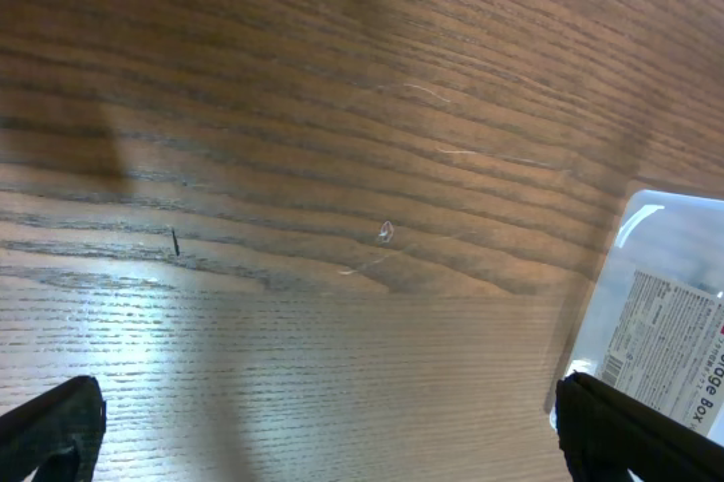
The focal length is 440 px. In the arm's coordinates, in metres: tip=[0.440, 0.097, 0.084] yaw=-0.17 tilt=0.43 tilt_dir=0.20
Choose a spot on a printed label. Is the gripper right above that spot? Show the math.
Printed label: pixel (684, 339)
Going straight down, the gripper lands at: (255, 259)
Error right in the picture ≈ 0.192 m
Error up in the picture ≈ -0.045 m
Picture right, in the arm's axes = (cos(yaw), sin(yaw)) = (cos(-0.17), sin(-0.17)) = (0.986, -0.169)
Picture up, in the arm's axes = (-sin(yaw), cos(yaw)) = (0.169, 0.986)
Move = error right × picture right + error up × picture up = 0.192 × (0.986, -0.169) + (-0.045) × (0.169, 0.986) = (0.182, -0.077) m
Goal = tip + move = (0.440, 0.097) + (0.182, -0.077) = (0.622, 0.020) m
Distance to move = √(0.182² + (-0.077)²) = 0.198 m
Lined up (within 0.02 m)? 0.198 ≥ 0.02, so no
